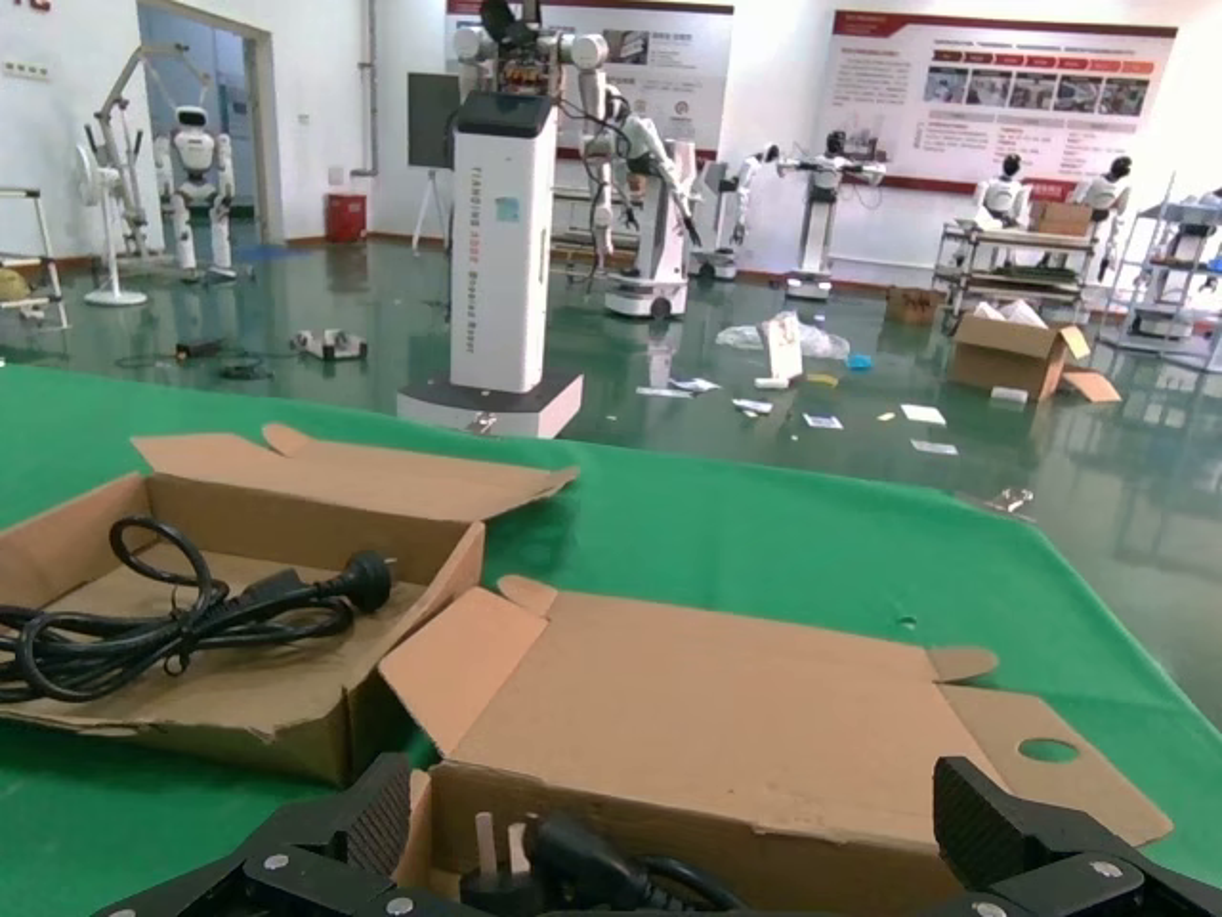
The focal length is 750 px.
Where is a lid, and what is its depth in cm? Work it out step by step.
Pixel: (401, 482)
Edge pixels: (134, 439), (536, 499)
Apparent size = √((536 - 134)² + (499 - 439)²) = 406 px
True size ≈ 30.7 cm
Distance = focal length × true size / apparent size = 750 × 30.7 / 406 = 56.7 cm
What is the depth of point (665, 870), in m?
0.275
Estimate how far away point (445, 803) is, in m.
0.295
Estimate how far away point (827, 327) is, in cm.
565.0
